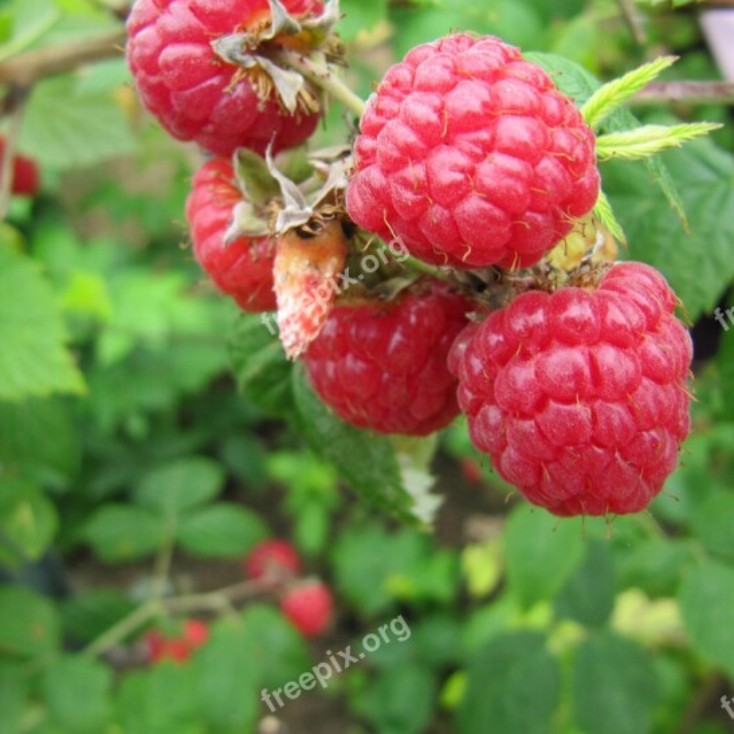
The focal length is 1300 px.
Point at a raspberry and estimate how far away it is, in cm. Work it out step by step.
Location: (581, 391)
Endpoints: (530, 501), (643, 265)
Span in pixels = √((643 - 530)² + (501 - 265)²) = 262 px
Physical span ≈ 2.1 cm
Distance from the camera = focal length · physical span / span in pixels = 1300 · 2.1 / 262 = 10.4 cm
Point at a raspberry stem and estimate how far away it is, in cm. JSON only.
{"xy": [328, 83], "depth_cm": 10.6}
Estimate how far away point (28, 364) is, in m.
0.169
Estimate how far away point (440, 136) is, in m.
0.097
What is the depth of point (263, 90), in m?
0.105
